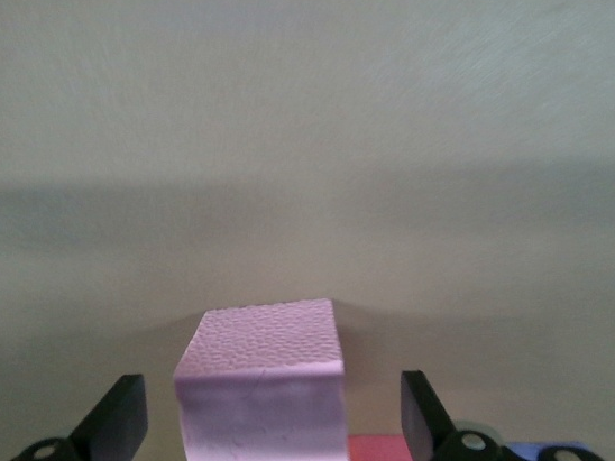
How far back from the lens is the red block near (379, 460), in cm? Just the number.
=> 20.8
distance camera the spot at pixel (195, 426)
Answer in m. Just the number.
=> 0.150
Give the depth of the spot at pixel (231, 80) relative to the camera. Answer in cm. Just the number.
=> 18.3
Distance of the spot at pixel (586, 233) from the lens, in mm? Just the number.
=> 200
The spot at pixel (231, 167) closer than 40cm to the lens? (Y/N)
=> Y
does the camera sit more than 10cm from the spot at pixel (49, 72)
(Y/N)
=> Y
